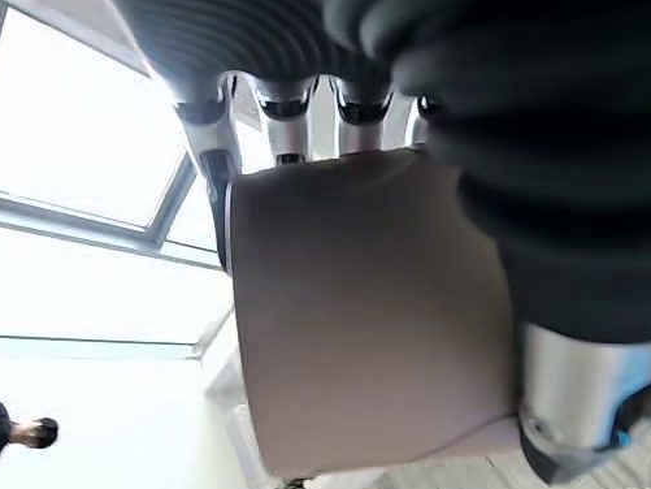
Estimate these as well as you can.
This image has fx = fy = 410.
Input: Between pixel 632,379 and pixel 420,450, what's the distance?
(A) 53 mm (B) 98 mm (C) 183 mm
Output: A
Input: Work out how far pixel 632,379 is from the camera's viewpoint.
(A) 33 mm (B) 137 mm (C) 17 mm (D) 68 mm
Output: D
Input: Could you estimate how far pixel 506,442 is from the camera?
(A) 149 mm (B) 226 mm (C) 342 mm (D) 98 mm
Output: D
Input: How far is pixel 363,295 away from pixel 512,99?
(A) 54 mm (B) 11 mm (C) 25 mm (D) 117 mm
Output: A
